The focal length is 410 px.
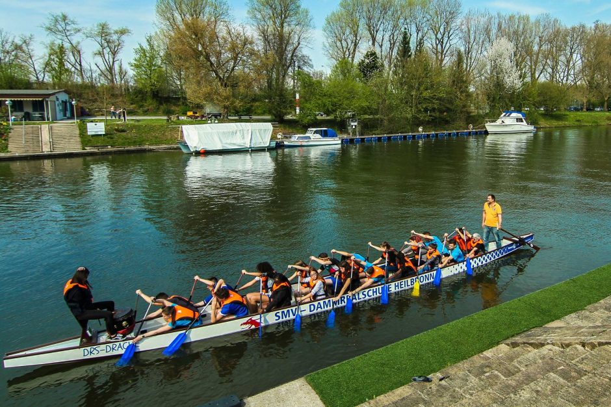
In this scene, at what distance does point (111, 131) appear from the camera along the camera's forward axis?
51.1 meters

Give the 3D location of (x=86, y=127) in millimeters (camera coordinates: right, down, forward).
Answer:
(-26487, -9170, 50031)

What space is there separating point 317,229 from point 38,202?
57.4 ft

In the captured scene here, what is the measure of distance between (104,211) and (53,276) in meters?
8.89

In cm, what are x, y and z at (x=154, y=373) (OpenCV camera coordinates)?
(-357, 401, 976)

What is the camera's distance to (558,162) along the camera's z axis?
129 feet

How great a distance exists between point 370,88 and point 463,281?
60518 mm

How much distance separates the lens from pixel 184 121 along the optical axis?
198 ft

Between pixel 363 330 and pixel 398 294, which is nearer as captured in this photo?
pixel 363 330

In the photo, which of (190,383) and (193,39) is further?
(193,39)

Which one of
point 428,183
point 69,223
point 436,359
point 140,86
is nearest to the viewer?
point 436,359

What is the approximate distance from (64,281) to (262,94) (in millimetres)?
55773

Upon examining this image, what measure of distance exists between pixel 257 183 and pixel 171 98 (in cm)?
5120

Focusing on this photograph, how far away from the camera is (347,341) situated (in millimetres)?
10930

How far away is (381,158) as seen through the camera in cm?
4466

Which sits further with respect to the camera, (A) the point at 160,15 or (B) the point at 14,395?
(A) the point at 160,15

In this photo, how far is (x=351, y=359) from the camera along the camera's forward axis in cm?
921

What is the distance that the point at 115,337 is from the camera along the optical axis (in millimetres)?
10281

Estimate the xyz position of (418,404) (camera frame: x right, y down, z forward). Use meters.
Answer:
(1.99, 3.55, 7.31)

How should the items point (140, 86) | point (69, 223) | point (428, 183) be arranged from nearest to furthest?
point (69, 223) → point (428, 183) → point (140, 86)

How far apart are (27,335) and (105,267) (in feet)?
15.1

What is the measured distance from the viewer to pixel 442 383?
310 inches

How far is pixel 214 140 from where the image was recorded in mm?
48969
